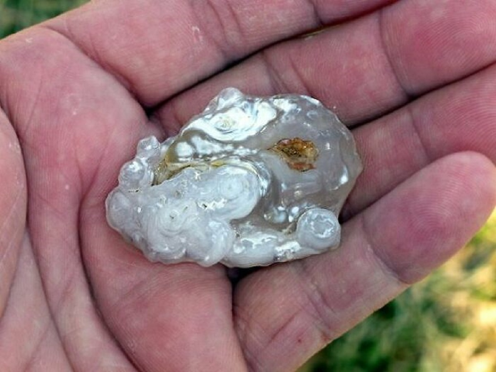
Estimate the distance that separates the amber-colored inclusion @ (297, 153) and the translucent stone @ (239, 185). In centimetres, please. Approximately 1.6 cm.
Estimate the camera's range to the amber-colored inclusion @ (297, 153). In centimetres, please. I'd say 24.7 cm.
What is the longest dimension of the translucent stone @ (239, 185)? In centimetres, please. It measures roughly 5.5 cm.
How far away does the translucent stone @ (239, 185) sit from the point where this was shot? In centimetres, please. Its depth is about 23.9 cm.
